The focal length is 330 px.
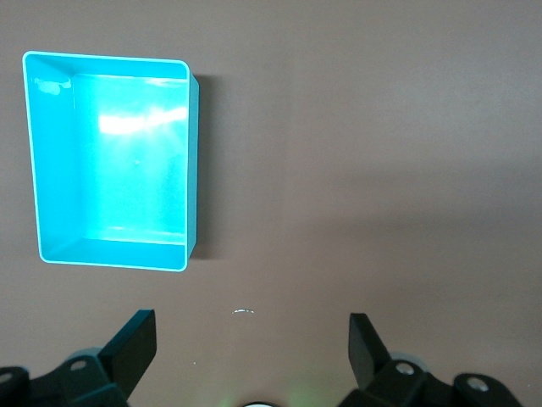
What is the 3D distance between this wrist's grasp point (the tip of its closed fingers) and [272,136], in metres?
0.46

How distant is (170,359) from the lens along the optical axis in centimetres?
67.6

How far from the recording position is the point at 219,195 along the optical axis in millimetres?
607

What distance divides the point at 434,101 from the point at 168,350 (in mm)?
699

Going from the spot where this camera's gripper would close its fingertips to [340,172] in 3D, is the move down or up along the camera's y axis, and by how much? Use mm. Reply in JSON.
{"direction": "up", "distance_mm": 125}

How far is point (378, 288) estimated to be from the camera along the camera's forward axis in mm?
642

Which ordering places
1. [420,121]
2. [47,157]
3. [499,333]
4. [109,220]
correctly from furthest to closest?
[499,333], [109,220], [420,121], [47,157]

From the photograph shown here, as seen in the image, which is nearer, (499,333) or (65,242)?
(65,242)

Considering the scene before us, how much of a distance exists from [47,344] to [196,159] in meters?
0.50

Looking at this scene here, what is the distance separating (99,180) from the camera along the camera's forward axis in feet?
1.98

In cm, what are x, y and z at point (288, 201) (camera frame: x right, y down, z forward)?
(2.7, -1.1, 60.9)

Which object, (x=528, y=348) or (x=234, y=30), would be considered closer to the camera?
(x=234, y=30)

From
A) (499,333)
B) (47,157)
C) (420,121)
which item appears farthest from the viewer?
(499,333)

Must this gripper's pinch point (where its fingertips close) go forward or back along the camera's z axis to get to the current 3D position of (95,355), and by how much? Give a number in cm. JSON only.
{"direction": "back", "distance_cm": 5.1}

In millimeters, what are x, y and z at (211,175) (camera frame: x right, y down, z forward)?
(-114, -57, 600)

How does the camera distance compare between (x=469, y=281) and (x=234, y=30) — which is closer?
(x=234, y=30)

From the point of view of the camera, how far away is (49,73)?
1.686 ft

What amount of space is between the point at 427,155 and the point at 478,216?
0.15 meters

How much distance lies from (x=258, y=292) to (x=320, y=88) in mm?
396

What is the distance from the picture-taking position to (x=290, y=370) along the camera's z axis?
0.68 metres

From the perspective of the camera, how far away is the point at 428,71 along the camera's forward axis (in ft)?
1.84

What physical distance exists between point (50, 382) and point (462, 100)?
663mm

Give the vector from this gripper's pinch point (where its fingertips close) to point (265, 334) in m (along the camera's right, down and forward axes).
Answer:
(-0.006, 0.195, 0.499)

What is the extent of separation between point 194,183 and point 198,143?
73mm

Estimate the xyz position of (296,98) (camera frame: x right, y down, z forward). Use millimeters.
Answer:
(40, -189, 572)

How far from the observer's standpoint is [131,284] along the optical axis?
64.4 cm

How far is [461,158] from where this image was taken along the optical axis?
591 millimetres
